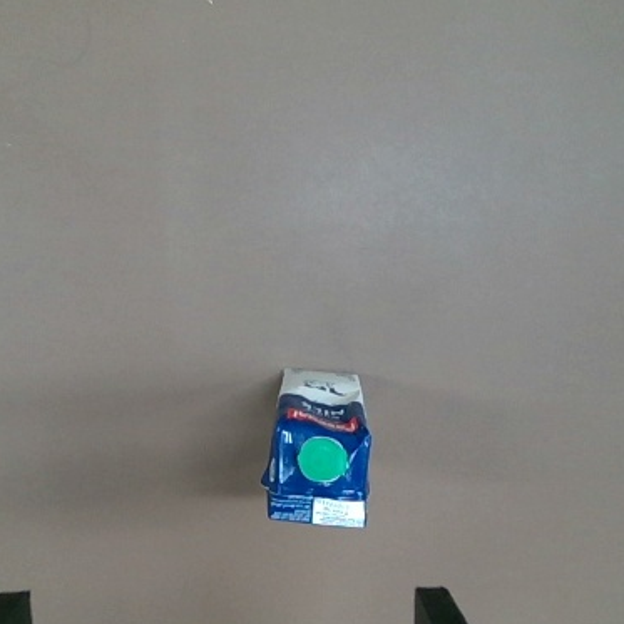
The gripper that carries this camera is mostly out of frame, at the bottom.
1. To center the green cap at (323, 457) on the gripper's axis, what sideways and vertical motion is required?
54 millimetres to the right, 40 millimetres down.
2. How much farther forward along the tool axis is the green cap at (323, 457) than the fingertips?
~290 millimetres.
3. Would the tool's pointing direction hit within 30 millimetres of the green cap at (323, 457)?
No.
